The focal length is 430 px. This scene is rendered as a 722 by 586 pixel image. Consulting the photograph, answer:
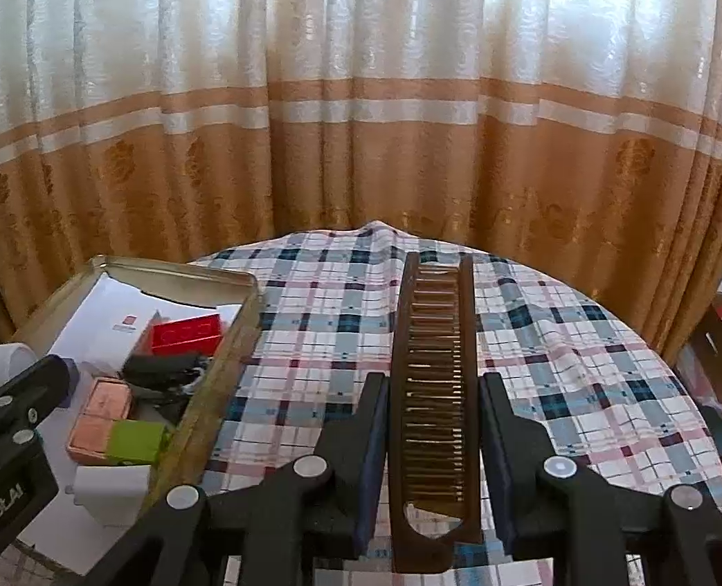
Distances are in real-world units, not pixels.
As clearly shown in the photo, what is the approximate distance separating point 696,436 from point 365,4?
2.041ft

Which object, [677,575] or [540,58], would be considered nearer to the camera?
[677,575]

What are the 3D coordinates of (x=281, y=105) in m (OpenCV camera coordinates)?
(-0.130, -0.284, 0.603)

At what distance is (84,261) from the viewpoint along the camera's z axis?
0.779m

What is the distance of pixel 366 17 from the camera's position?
50.1 cm

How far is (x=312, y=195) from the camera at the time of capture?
0.668 metres

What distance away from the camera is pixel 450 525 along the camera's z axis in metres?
0.094

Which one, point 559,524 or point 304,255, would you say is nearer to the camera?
point 559,524

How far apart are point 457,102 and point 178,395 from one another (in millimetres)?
494

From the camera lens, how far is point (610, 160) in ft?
2.087

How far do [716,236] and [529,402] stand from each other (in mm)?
653

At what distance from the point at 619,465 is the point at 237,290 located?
1.128 feet

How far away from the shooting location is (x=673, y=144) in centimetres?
55.3

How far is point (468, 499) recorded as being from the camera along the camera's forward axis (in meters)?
0.094

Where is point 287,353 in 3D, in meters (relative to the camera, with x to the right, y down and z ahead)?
(-0.064, 0.051, 0.360)

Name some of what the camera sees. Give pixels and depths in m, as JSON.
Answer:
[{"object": "brown comb", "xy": [434, 387], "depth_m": 0.111}]

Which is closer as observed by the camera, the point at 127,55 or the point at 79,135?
the point at 127,55

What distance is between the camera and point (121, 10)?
531 millimetres
